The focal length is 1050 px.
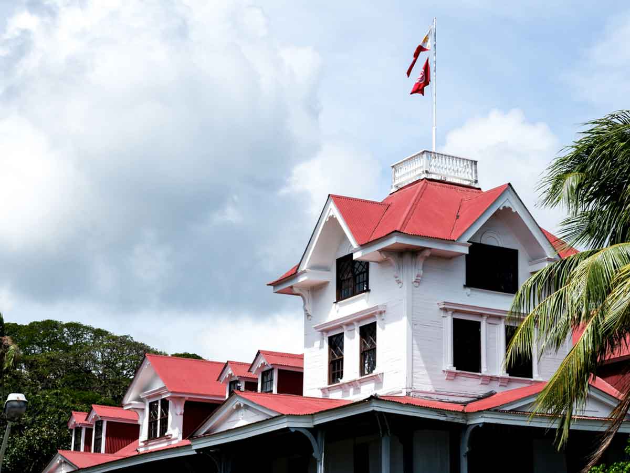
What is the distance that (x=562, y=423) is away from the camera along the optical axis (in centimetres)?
1833

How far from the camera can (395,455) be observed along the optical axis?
26.8 metres

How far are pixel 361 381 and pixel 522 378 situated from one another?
4571 millimetres

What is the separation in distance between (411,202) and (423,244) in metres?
2.19

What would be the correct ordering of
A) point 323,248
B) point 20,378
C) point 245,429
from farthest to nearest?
point 20,378
point 323,248
point 245,429

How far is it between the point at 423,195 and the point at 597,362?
42.7 ft

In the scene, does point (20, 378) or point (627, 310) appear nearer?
point (627, 310)

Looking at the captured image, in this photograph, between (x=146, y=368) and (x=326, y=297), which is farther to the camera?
(x=146, y=368)

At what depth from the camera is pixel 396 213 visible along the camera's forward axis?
98.7 ft

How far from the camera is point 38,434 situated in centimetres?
4972

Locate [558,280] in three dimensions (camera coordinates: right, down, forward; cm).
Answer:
(472, 85, 2033)

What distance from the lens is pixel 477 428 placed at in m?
25.5

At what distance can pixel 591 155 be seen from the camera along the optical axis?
1934 cm

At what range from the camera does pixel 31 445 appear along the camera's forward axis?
4941 cm

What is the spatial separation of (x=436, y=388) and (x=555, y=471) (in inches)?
149

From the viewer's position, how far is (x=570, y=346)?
3122 cm

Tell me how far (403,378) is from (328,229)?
5531 millimetres

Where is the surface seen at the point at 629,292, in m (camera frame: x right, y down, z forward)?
(4.89, 0.87, 16.33)

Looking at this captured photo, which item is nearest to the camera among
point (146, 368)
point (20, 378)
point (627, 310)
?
point (627, 310)

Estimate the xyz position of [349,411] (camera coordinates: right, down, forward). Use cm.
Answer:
(79, 405, 2428)

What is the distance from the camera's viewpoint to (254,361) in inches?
1411

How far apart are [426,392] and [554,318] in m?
10.1
